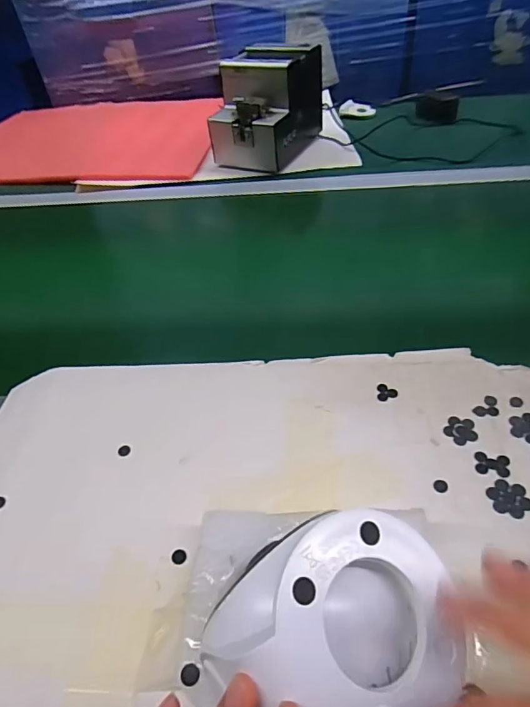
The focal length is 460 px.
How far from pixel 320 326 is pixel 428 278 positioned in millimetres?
376

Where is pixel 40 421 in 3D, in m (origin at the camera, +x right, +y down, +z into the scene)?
(-0.201, 0.061, 0.417)

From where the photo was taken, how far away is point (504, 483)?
1.139 ft

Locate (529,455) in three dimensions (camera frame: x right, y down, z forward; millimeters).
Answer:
(206, 79, 362)

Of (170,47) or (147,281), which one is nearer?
(170,47)

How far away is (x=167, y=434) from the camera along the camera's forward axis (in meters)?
0.40

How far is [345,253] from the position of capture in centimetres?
143.3

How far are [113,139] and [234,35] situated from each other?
0.35 meters

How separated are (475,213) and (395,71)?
446 mm

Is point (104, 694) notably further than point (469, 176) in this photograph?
No

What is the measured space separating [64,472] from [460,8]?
3.705ft

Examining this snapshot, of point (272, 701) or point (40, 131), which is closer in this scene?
point (272, 701)

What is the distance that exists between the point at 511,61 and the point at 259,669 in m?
1.25

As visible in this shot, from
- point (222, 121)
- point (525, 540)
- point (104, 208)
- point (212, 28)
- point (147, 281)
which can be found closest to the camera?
point (525, 540)

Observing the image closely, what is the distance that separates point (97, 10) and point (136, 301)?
792mm

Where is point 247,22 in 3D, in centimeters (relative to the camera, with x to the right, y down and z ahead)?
(-3.7, -70.6, 99.0)

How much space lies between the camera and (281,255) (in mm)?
1439

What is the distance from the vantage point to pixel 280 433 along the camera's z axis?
390 mm

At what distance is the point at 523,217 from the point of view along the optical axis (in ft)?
3.96

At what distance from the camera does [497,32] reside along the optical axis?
0.97 metres

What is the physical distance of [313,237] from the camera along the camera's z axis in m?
1.41

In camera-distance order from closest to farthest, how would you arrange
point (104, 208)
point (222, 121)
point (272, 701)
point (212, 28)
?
point (272, 701) < point (222, 121) < point (212, 28) < point (104, 208)

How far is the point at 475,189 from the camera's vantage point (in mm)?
1244
